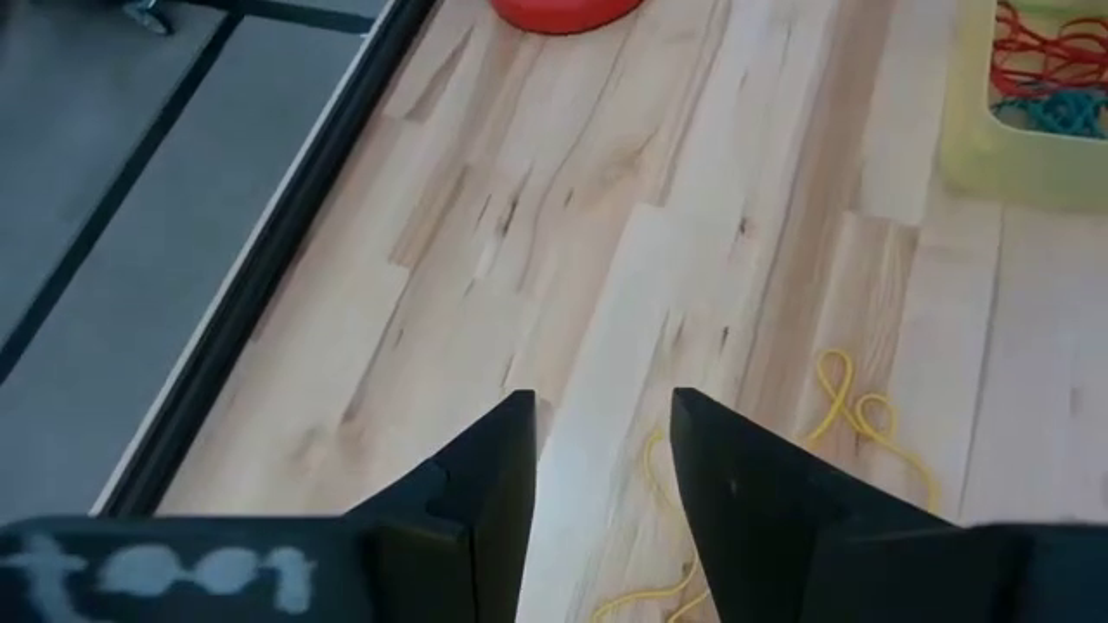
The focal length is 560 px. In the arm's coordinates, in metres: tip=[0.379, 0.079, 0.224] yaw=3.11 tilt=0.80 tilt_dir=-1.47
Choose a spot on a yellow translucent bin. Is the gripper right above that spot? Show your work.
Yellow translucent bin: at (1041, 170)
Going straight down, the gripper lands at: (632, 522)
Error right in the image ≈ 0.237 m
Error up in the image ≈ 0.177 m
Image right, in the arm's axes = (cos(yaw), sin(yaw)) = (cos(3.11), sin(3.11)) = (-1.000, 0.032)
Image up, in the arm's axes = (-sin(yaw), cos(yaw)) = (-0.032, -1.000)
Move = error right · image right + error up · image up = 0.237 · (-1.000, 0.032) + 0.177 · (-0.032, -1.000) = (-0.243, -0.169) m
Target = tip + move = (0.379, 0.079) + (-0.243, -0.169) = (0.136, -0.090) m
Length of the move = √((-0.243)² + (-0.169)²) = 0.296 m
Lined up (within 0.02 m)? 0.296 ≥ 0.02, so no
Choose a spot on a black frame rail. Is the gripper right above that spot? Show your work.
Black frame rail: at (132, 500)
Going straight down, the gripper lands at: (632, 522)
Error right in the image ≈ -0.315 m
Error up in the image ≈ 0.014 m
Image right, in the arm's axes = (cos(yaw), sin(yaw)) = (cos(3.11), sin(3.11)) = (-1.000, 0.032)
Image up, in the arm's axes = (-sin(yaw), cos(yaw)) = (-0.032, -1.000)
Move = error right · image right + error up · image up = -0.315 · (-1.000, 0.032) + 0.014 · (-0.032, -1.000) = (0.315, -0.024) m
Target = tip + move = (0.379, 0.079) + (0.315, -0.024) = (0.694, 0.055) m
Length of the move = √(0.315² + (-0.024)²) = 0.316 m
Lined up (within 0.02 m)? 0.316 ≥ 0.02, so no
